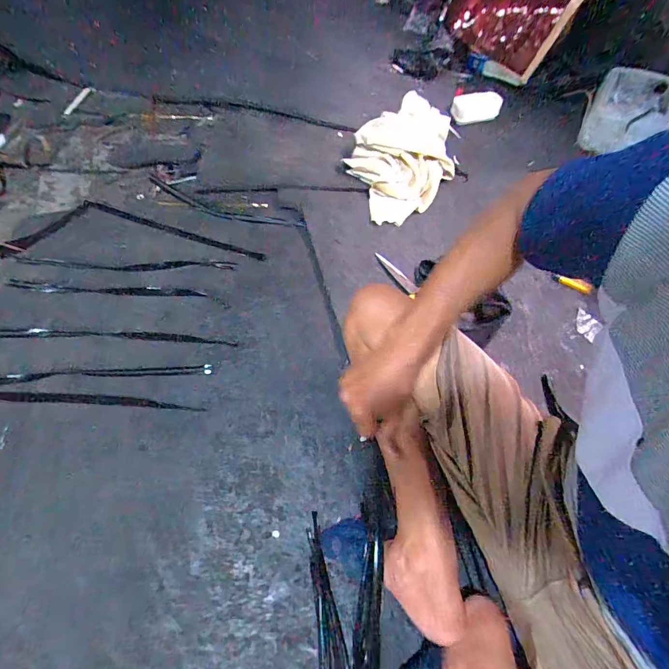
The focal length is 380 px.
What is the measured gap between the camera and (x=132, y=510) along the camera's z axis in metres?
0.600

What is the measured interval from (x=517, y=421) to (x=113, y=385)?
0.664 m

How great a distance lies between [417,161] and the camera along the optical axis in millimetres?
896

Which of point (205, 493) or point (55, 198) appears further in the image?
point (55, 198)

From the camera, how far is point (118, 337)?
29.00 inches

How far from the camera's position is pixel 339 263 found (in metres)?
0.816

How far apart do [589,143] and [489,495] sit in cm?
100.5

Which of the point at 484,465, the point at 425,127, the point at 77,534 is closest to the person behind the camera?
the point at 484,465

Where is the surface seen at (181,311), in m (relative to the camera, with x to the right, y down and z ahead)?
(-0.307, -0.047, 0.763)

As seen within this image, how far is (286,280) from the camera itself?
2.619 ft

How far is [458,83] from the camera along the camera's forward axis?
1124mm

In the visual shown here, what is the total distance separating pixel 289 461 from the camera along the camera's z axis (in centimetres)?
66.2

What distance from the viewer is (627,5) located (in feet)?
3.005

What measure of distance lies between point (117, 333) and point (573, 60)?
1306 millimetres

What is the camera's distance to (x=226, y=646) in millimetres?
525

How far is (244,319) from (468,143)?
0.751 m

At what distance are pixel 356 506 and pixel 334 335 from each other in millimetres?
322

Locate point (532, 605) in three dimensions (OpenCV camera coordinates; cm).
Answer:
(20.1, 27.5, 38.7)

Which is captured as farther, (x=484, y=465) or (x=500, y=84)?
(x=500, y=84)

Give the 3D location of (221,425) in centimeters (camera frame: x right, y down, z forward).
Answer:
(-20.1, 16.2, 68.1)

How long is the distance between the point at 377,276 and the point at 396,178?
10.63 inches

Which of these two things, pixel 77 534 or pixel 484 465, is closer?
pixel 484 465

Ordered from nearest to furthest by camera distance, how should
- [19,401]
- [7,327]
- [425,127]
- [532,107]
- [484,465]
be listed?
[484,465] → [19,401] → [7,327] → [425,127] → [532,107]
